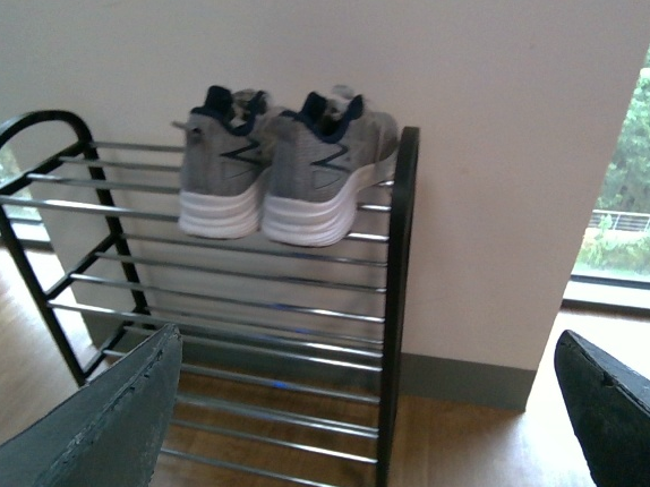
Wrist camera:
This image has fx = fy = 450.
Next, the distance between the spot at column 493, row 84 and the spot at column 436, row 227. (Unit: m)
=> 0.185 metres
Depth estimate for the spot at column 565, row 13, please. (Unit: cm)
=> 42.6 centimetres
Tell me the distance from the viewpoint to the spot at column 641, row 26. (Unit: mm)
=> 421 millimetres
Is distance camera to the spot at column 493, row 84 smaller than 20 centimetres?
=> nope
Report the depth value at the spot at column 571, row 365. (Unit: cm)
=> 9.3 centimetres
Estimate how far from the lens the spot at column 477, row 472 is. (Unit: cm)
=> 73.8 centimetres
